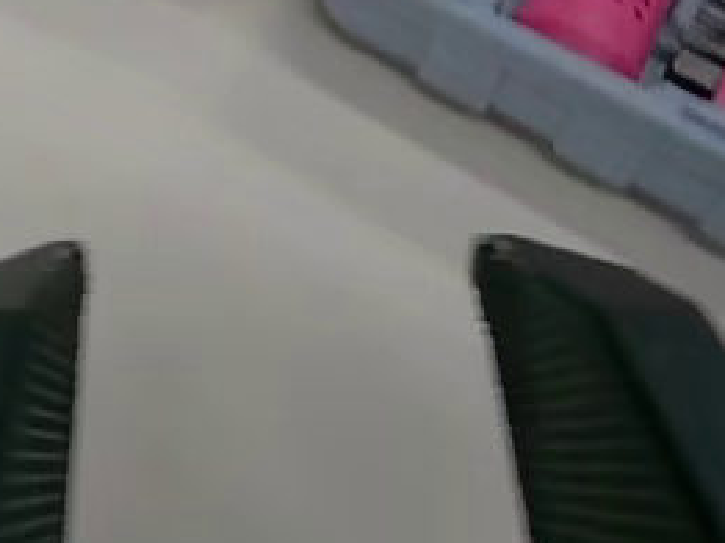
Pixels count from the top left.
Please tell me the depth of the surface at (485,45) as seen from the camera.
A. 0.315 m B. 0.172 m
B
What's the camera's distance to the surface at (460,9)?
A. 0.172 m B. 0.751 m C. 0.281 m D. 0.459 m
A
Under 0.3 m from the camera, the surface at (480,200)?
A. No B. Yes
B
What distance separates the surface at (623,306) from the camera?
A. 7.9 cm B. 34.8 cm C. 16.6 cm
A
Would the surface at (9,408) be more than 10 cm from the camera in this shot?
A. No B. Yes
A
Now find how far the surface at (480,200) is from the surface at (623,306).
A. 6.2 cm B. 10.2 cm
B
